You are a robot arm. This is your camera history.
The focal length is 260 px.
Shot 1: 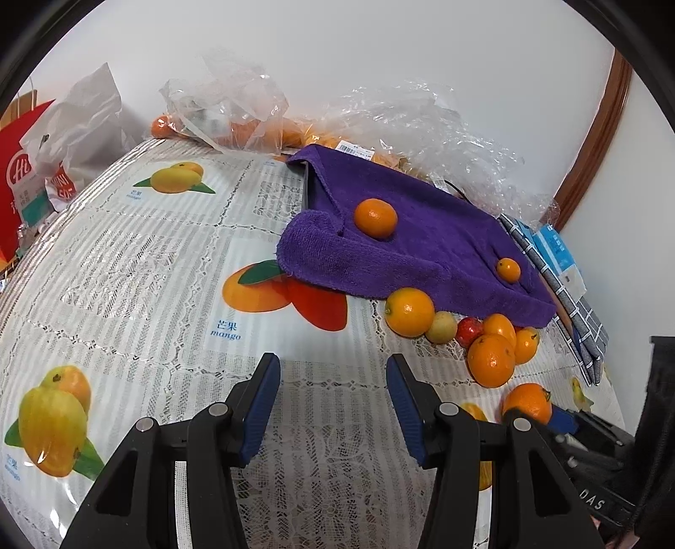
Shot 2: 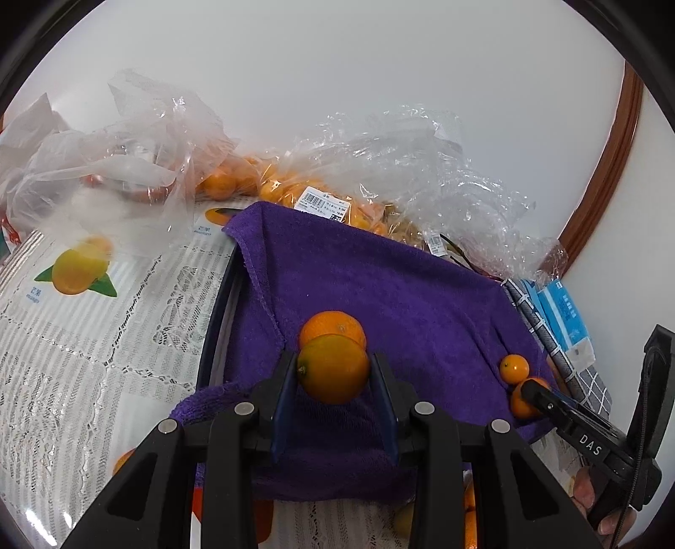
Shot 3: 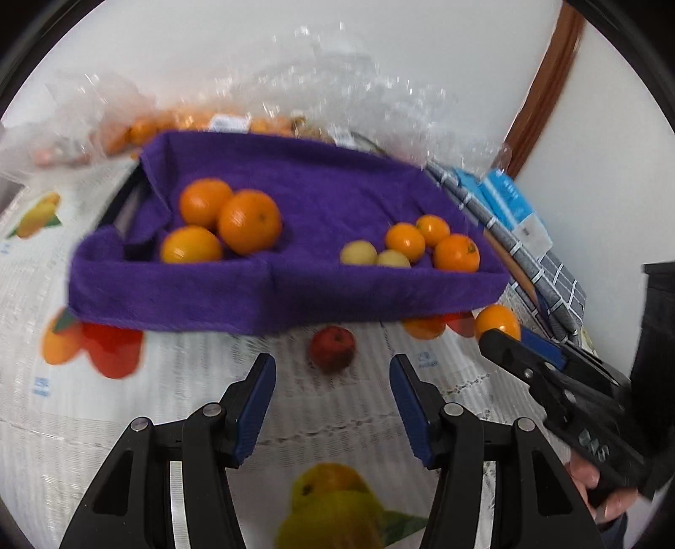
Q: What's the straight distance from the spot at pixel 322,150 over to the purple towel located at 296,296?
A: roughly 21.9 centimeters
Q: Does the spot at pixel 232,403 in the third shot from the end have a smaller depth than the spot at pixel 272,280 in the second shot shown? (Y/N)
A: Y
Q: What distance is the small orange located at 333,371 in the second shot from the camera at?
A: roughly 10.8 centimeters
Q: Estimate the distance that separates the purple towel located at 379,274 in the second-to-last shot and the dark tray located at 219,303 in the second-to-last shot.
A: roughly 17.3 centimeters
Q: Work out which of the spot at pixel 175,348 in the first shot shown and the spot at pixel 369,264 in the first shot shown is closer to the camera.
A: the spot at pixel 175,348 in the first shot shown
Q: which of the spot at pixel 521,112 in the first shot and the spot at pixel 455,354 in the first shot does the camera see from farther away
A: the spot at pixel 521,112 in the first shot
